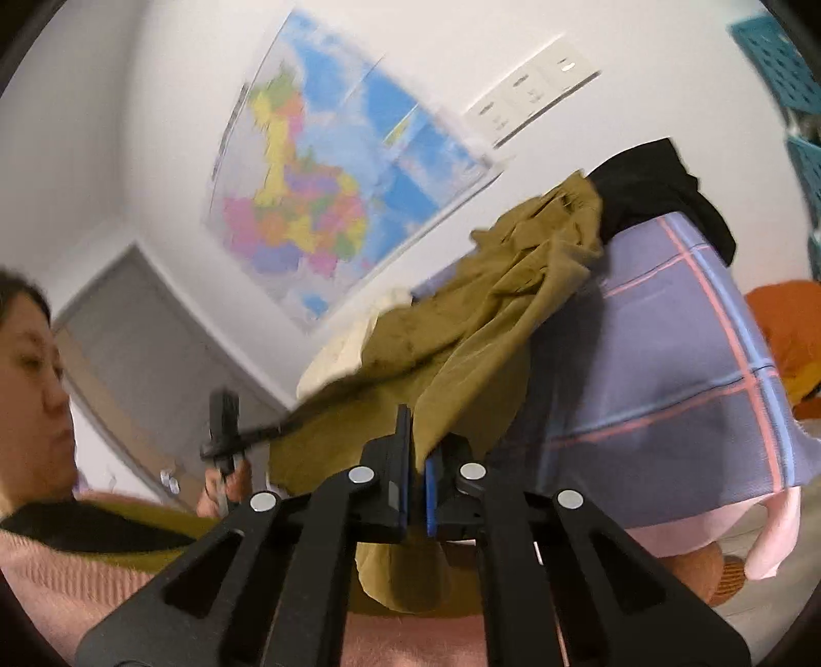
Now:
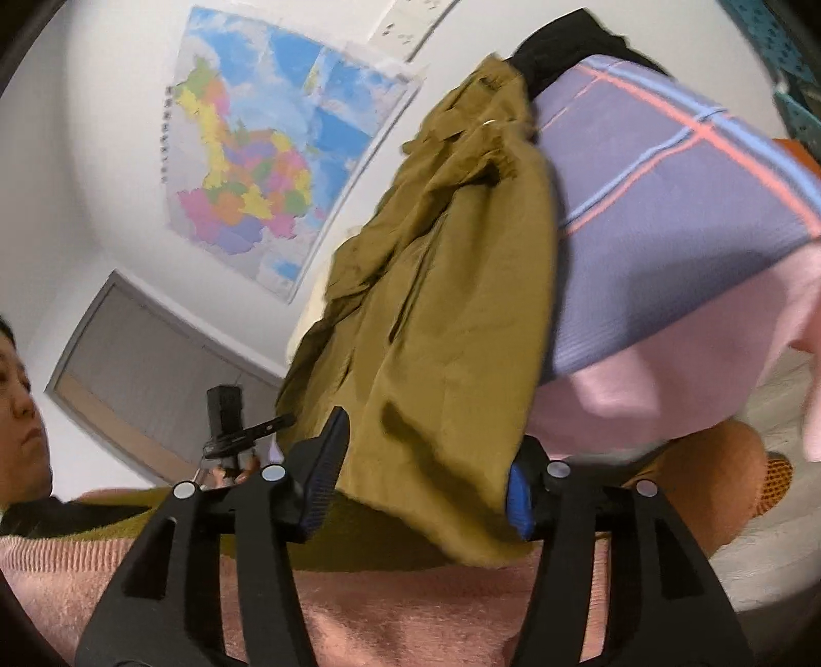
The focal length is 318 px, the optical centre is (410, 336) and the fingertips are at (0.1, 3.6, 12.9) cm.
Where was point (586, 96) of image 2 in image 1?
[669, 274]
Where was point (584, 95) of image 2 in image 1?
[667, 269]
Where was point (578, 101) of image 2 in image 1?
[661, 275]
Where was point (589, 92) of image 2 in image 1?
[671, 267]
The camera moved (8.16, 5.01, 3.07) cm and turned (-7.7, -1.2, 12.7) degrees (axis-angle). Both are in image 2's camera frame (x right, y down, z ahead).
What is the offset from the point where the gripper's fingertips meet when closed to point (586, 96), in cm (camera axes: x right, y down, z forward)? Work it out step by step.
Match in image 1: (669, 274)
Lens distortion: too large to triangulate
Depth ≈ 15.2 cm
Right of the camera ≈ 12.7 cm
Down from the camera ≈ -17.4 cm
Offset = (right, down, depth) - fingertips = (12.7, -17.4, 15.2) - (0.1, 3.6, 12.9) = (12.6, -21.0, 2.3) cm
Between the fingers? no
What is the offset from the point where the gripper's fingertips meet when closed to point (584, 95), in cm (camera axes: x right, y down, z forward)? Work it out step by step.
Match in image 1: (667, 269)
Lens distortion: too large to triangulate
Depth ≈ 15.6 cm
Right of the camera ≈ 13.0 cm
Down from the camera ≈ -18.0 cm
Offset = (right, down, depth) - fingertips = (13.0, -18.0, 15.6) - (0.1, 3.6, 12.9) = (12.9, -21.6, 2.7) cm
Between the fingers? no
